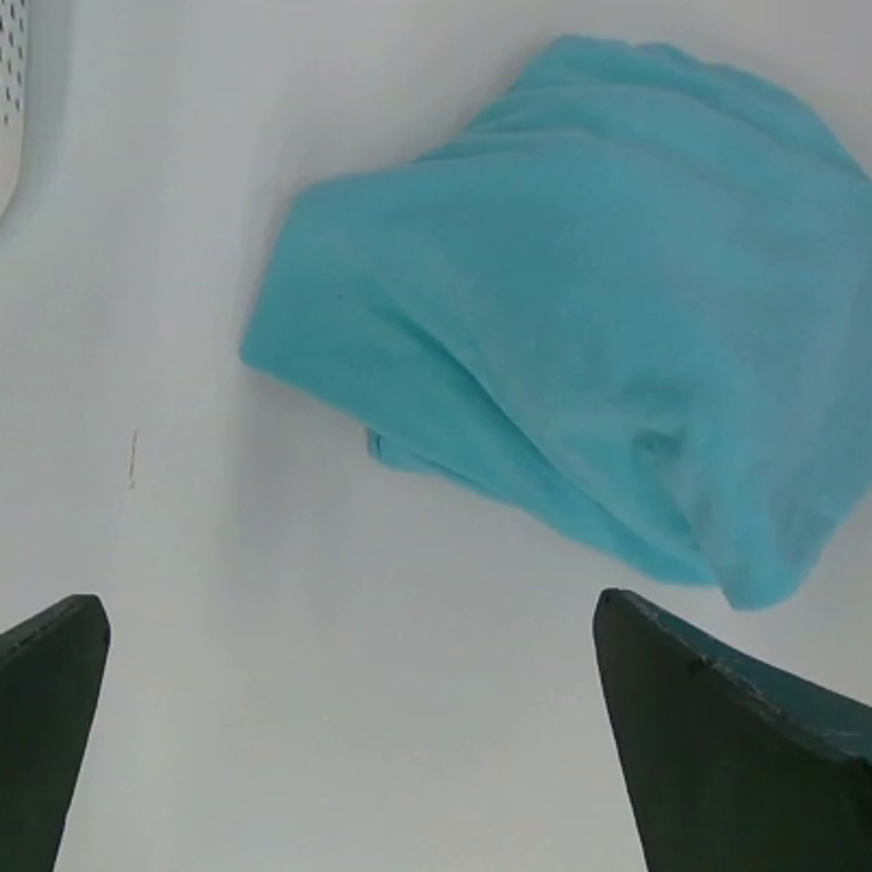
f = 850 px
Q: Left/right offset of the teal cloth near (x=621, y=313) with respect to the end effector?
A: right by 87 mm
Q: How far forward, along the gripper's axis, is the teal cloth near (x=621, y=313) from the tips of the jaws?
A: approx. 140 mm
